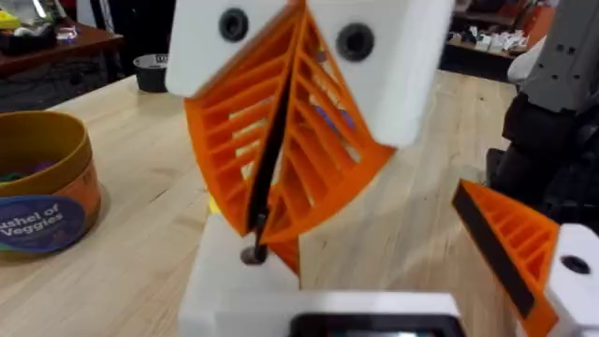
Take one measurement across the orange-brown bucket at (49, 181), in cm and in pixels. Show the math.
Physical size ≈ 15.3 cm
Opposite edges: (50, 111), (50, 252)
Size in pixels = 252 - 111 = 141 px
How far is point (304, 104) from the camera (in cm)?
13.3
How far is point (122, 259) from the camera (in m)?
0.343
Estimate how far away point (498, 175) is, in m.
0.452
